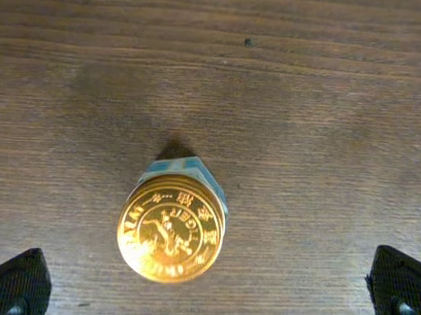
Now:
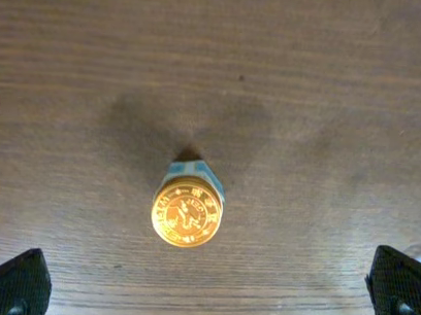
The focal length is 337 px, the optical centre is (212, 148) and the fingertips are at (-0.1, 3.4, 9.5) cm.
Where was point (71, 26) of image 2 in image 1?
out of view
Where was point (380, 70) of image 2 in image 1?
out of view
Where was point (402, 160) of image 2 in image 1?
out of view
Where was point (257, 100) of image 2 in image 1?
[270, 71]
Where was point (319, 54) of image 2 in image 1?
[353, 6]
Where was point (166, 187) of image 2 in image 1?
[139, 192]
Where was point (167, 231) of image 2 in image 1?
[142, 258]
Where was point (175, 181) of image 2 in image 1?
[153, 182]
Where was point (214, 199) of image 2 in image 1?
[211, 208]
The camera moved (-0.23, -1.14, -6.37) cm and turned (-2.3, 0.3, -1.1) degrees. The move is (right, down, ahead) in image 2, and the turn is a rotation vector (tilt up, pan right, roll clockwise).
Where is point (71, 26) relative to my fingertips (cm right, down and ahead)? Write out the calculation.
Same point in image 1: out of view, so can't triangulate
Depth by eye ~ 21.6 cm
Right of the camera = (x - centre x) * depth / focal length = (71 - 212) * 21.6 / 337 = -9.0 cm
Down from the camera = (y - centre y) * depth / focal length = (26 - 148) * 21.6 / 337 = -7.8 cm
From the fingertips = (right, down, depth) - fingertips = (-9.0, -7.8, 21.6) - (-0.1, 3.4, 9.5) = (-8.9, -11.2, 12.1) cm
Between the fingers? no
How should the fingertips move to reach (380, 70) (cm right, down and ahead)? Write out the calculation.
Same point in image 1: out of view, so can't triangulate
Depth by eye ~ 22.5 cm
Right of the camera = (x - centre x) * depth / focal length = (380 - 212) * 22.5 / 337 = 11.2 cm
Down from the camera = (y - centre y) * depth / focal length = (70 - 148) * 22.5 / 337 = -5.2 cm
From the fingertips = (right, down, depth) - fingertips = (11.2, -5.2, 22.5) - (-0.1, 3.4, 9.5) = (11.3, -8.6, 13.0) cm
Between the fingers? no
